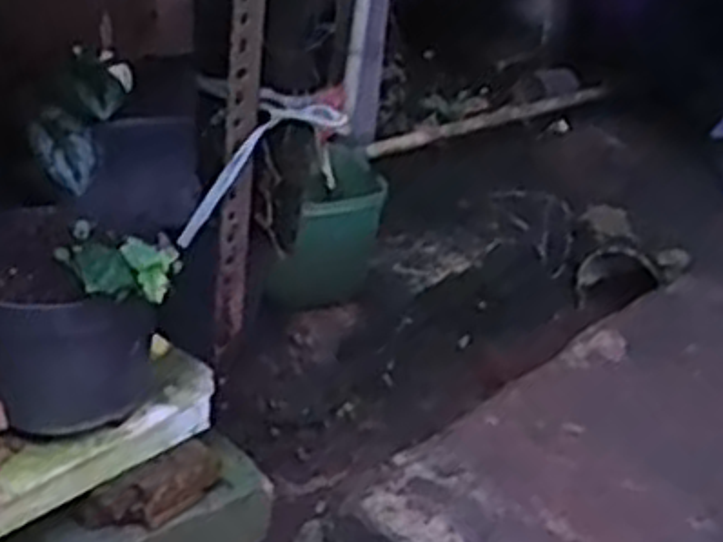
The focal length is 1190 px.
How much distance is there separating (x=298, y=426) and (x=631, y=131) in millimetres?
1169

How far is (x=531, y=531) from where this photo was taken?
3.834 ft

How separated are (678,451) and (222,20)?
728 mm

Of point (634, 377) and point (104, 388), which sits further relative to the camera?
point (634, 377)

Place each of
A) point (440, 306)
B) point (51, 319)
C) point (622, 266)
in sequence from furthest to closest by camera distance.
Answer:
point (622, 266), point (440, 306), point (51, 319)

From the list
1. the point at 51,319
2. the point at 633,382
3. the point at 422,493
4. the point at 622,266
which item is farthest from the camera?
the point at 622,266

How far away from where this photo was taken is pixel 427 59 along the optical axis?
231.2 cm

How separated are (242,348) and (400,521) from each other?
0.335m

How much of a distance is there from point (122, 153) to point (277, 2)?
25.08 inches

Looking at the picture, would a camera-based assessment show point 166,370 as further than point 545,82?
No

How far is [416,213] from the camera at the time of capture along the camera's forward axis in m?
1.709

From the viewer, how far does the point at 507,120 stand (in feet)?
7.057

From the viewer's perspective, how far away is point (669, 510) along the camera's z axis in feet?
3.968

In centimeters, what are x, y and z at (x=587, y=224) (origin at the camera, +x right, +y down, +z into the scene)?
(36.0, -7.2, 195.1)

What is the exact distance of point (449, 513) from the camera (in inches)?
46.36

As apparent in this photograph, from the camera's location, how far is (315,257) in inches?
59.93

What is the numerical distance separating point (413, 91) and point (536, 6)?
0.370m

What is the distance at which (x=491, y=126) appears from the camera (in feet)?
7.013

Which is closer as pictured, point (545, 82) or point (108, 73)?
point (108, 73)

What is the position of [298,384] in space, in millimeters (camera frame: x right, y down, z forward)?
(-75, 136, 1427)

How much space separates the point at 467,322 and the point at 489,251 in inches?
5.42

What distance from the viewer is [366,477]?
121.5 centimetres

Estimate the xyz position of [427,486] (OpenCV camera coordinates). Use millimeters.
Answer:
(68, 219, 1213)
